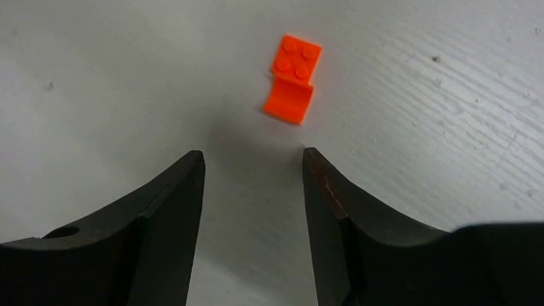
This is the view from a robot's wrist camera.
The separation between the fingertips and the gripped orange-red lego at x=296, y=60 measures 0.041 m.
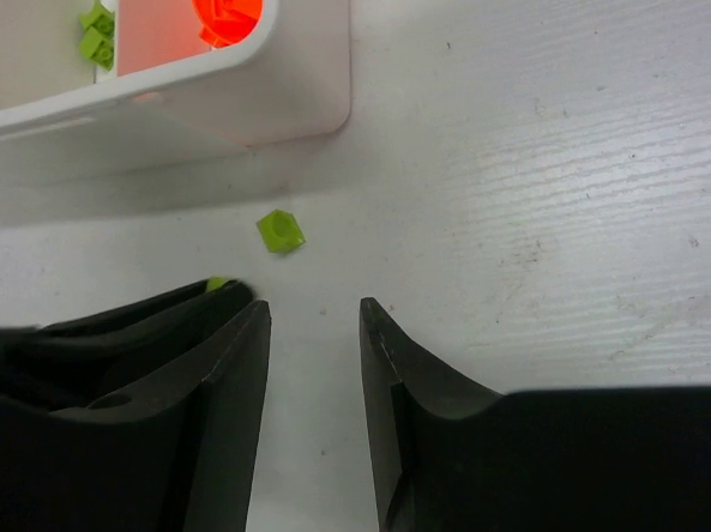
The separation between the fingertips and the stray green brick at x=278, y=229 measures 0.080 m.
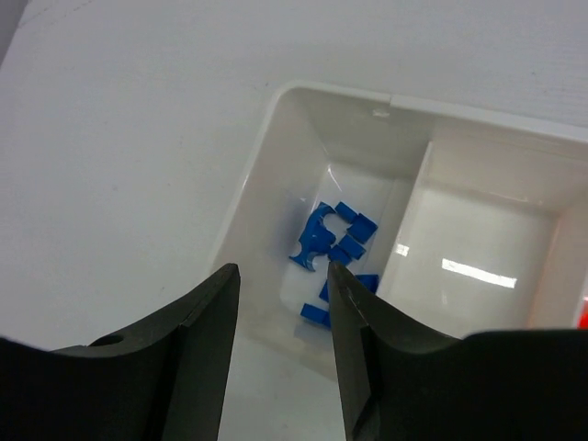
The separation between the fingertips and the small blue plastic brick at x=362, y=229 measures 0.124 m.
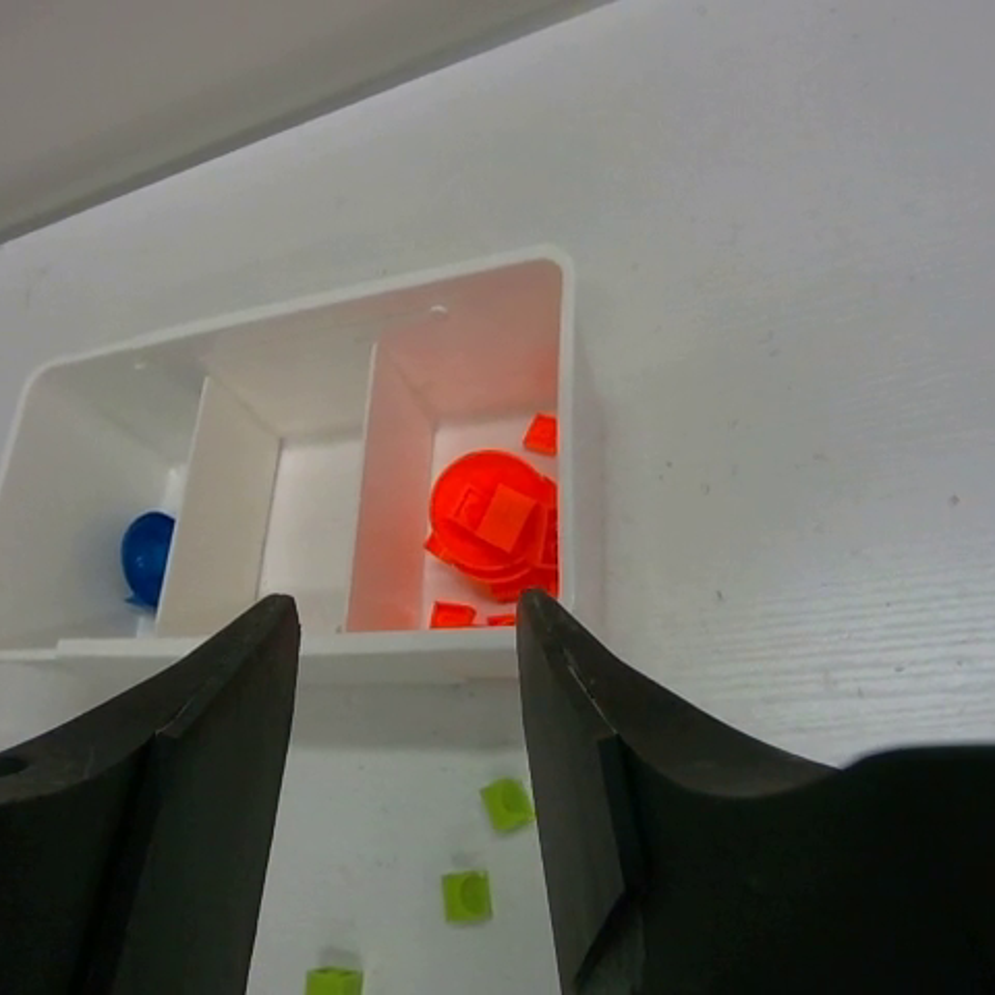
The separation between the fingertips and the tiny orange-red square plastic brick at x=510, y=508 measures 0.166 m.
